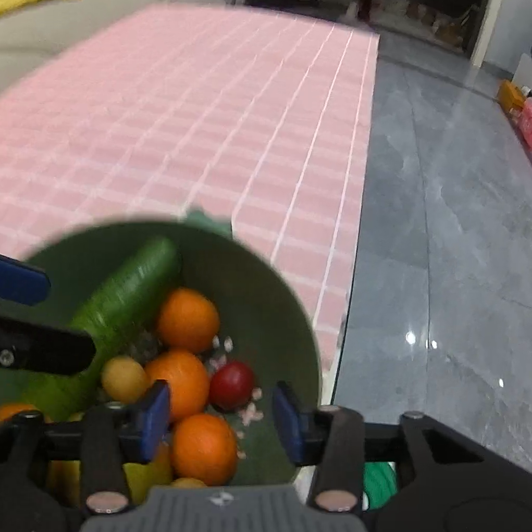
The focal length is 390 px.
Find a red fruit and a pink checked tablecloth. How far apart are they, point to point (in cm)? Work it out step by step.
Red fruit: at (231, 383), depth ≈ 23.5 cm
Pink checked tablecloth: at (176, 118), depth ≈ 45.3 cm
Difference in the image plane ≈ 28.6 cm
Depth difference = 45.3 - 23.5 = 21.8 cm
Distance = √(difference in the image plane² + depth difference²) = √(28.6² + 21.8²) = 36.0 cm
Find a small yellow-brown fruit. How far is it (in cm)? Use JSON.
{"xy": [124, 378], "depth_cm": 20.3}
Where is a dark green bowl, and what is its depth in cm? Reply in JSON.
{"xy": [270, 289], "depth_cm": 22.2}
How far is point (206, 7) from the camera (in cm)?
81.8
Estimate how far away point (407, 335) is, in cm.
76.6
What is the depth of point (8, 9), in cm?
87.3
